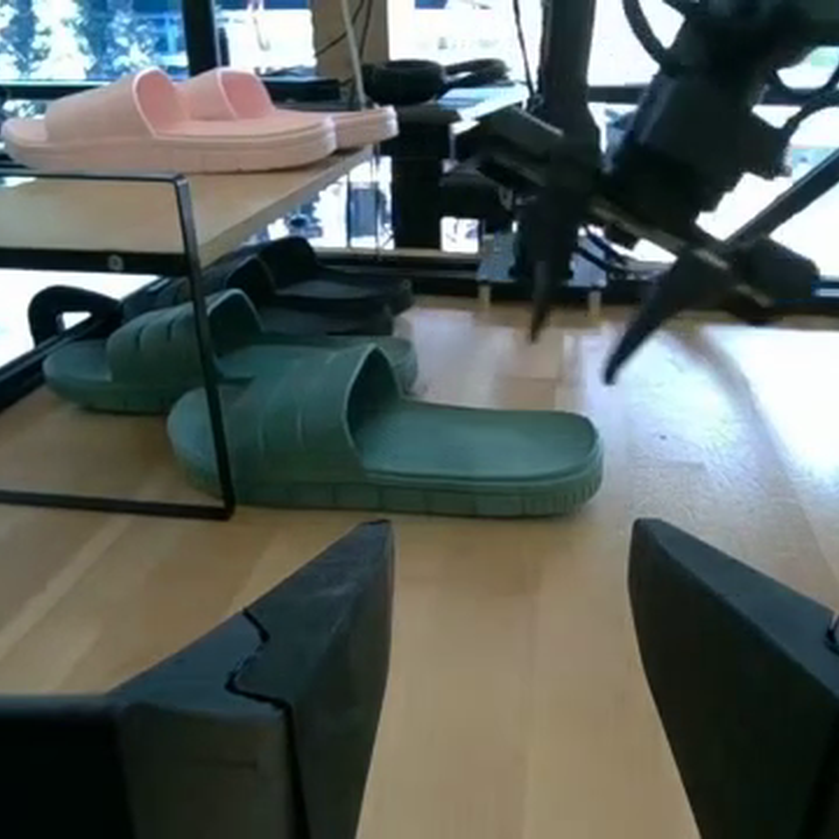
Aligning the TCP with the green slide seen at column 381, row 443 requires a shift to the left.
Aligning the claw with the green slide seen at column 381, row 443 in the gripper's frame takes 48 millimeters to the left and 99 millimeters down.
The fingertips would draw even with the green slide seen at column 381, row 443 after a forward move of 302 millimeters.
